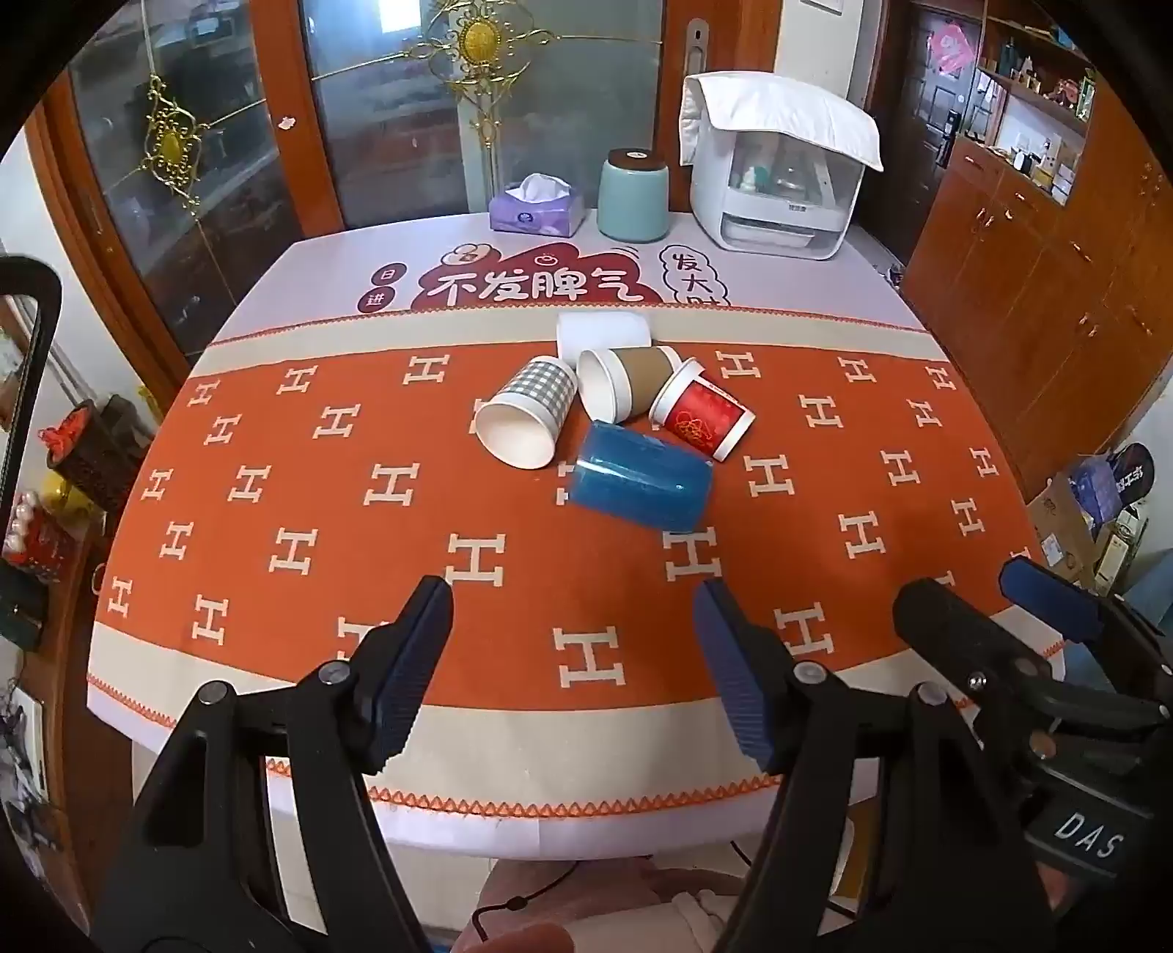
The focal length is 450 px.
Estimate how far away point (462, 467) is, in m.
0.410
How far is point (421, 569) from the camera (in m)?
0.351
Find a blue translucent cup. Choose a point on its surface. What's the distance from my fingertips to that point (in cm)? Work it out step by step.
Where the fingertips would meet: at (574, 580), depth ≈ 13.1 cm
Blue translucent cup: at (637, 478), depth ≈ 33.9 cm
Forward = object depth - fingertip depth = 33.9 - 13.1 = 20.8 cm
Right of the fingertips ≈ 4.7 cm
Down from the fingertips ≈ -2.3 cm
Straight-line distance = √(forward² + right² + down²) = √(20.8² + 4.7² + (-2.3)²) = 21.4 cm
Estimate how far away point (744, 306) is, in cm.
56.8
